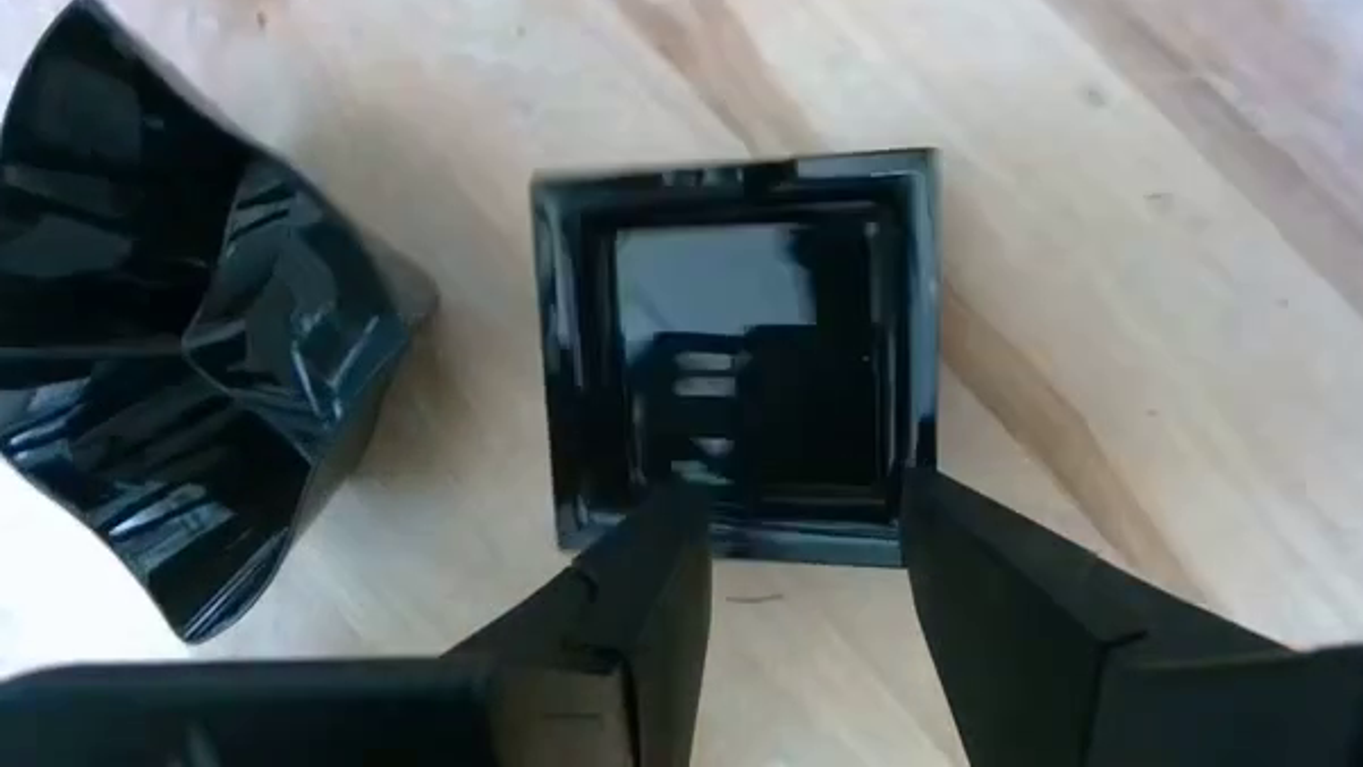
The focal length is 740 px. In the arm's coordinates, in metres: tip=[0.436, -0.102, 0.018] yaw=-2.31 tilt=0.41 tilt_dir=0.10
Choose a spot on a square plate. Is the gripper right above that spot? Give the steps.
Square plate: pixel (738, 346)
Going straight down, the gripper lands at: (809, 483)
Error right in the picture: about -0.010 m
Error up in the picture: about 0.022 m
Picture right, in the arm's axes = (cos(yaw), sin(yaw)) = (cos(-2.31), sin(-2.31)) = (-0.674, -0.739)
Picture up, in the arm's axes = (-sin(yaw), cos(yaw)) = (0.739, -0.674)
Move = error right * picture right + error up * picture up = -0.010 * (-0.674, -0.739) + 0.022 * (0.739, -0.674) = (0.023, -0.007) m
Target = tip + move = (0.436, -0.102) + (0.023, -0.007) = (0.459, -0.109) m
Length of the move = sqrt(0.023^2 + (-0.007)^2) = 0.024 m
Lined up (within 0.02 m)? 0.024 >= 0.02, so no
